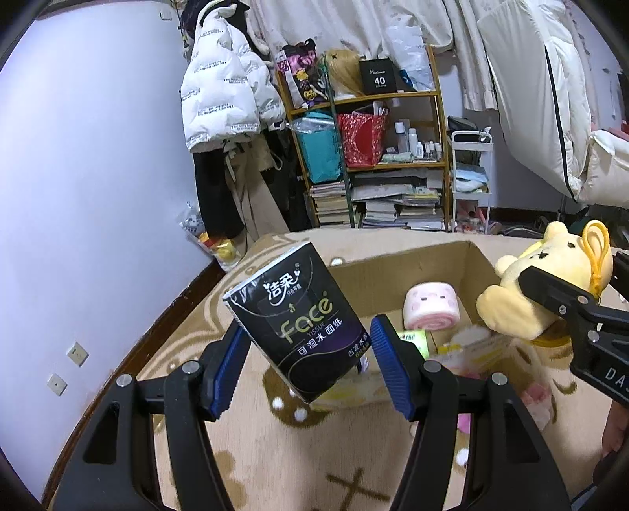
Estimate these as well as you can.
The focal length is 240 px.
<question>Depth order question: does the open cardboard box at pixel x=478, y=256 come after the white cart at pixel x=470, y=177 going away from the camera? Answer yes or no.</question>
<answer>no</answer>
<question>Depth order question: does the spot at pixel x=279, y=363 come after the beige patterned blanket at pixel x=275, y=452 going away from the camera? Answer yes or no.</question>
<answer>no</answer>
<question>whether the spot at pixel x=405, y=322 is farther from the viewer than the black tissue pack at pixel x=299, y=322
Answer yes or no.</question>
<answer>yes</answer>
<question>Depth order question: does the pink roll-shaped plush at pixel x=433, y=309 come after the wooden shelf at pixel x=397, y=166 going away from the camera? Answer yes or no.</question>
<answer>no</answer>
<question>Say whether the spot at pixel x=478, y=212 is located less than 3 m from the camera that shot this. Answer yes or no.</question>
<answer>yes</answer>
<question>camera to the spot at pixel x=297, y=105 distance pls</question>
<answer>The depth is 95.9 cm.</answer>
